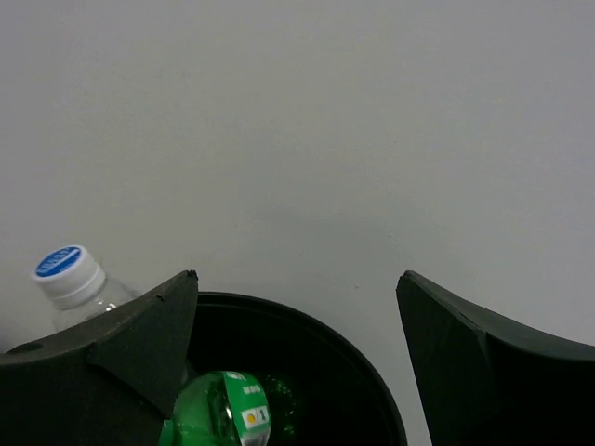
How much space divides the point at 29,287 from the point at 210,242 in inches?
13.65

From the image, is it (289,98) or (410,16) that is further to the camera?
(289,98)

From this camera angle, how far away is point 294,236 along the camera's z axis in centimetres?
33.8

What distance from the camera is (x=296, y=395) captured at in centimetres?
31.3

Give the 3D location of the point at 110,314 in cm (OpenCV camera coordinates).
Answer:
(-5.3, 2.4, 9.9)

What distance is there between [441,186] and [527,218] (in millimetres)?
64

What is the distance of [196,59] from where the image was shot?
336 millimetres

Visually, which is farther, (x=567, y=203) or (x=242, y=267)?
(x=242, y=267)

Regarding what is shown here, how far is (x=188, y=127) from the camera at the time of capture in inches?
14.07

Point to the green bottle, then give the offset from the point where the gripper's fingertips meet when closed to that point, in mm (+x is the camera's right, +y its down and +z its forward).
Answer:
(218, 411), offset (-52, 96, 83)

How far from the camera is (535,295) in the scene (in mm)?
269

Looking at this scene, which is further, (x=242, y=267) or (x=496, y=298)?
(x=242, y=267)

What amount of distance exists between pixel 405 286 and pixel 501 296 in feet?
0.596

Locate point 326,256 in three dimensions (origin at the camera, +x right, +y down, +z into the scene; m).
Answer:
(0.020, 0.026, 0.329)

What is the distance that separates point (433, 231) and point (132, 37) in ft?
1.115

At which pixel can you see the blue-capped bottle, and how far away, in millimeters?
(70, 274), 195 millimeters

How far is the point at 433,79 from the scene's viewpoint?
26.4 cm

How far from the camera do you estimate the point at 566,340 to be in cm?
8.0

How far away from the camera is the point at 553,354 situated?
6.5 cm
